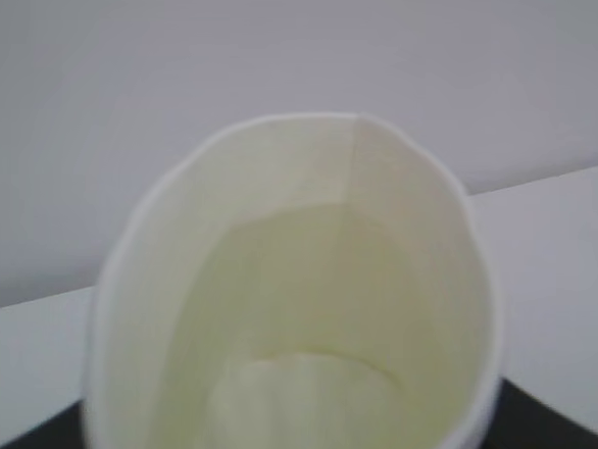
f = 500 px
**Question:** Checking: how far is point (219, 118) from my camera right now?
**Answer:** Approx. 0.364 m

**Question:** Checking: how far is point (491, 100) from my camera right now?
**Answer:** Approx. 0.458 m

**Question:** Checking: how far is point (281, 105) from my camera right now?
**Answer:** Approx. 0.377 m

**Question:** Checking: how far is point (345, 85) from my camera right now?
**Answer:** Approx. 0.387 m

**Question:** Checking: how far is point (59, 326) from my camera right now?
**Answer:** Approx. 0.344 m

**Question:** Checking: how far is point (558, 316) from my camera right now?
**Answer:** Approx. 0.361 m

**Question:** Is the camera more than 0.4 m away from point (581, 130)?
**Answer:** Yes

